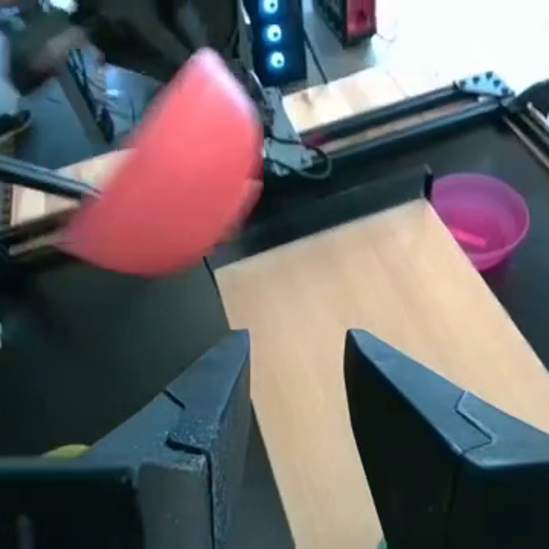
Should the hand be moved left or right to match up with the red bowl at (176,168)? left
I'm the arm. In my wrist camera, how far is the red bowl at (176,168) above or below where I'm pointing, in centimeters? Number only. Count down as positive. -1.9
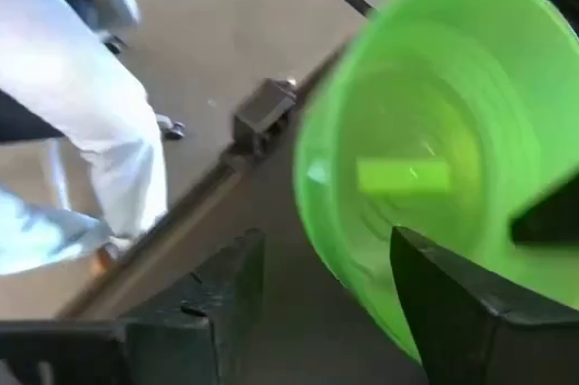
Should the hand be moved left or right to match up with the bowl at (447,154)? right
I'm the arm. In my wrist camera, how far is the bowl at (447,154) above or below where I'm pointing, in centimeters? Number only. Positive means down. -1.1
